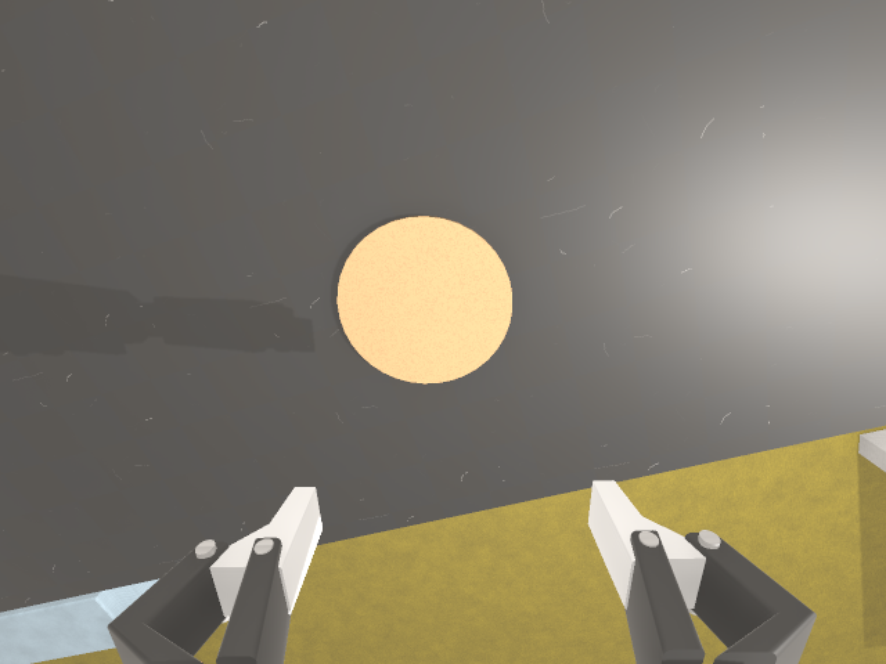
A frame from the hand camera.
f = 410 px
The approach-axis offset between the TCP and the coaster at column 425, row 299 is 10.7 centimeters.
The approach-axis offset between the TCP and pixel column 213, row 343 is 11.5 centimeters.
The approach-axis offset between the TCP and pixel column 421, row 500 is 11.8 centimeters.
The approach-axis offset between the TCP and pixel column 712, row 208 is 10.6 centimeters.
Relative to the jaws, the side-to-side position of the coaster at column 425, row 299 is 1.3 centimeters to the left.
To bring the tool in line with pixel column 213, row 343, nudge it left.
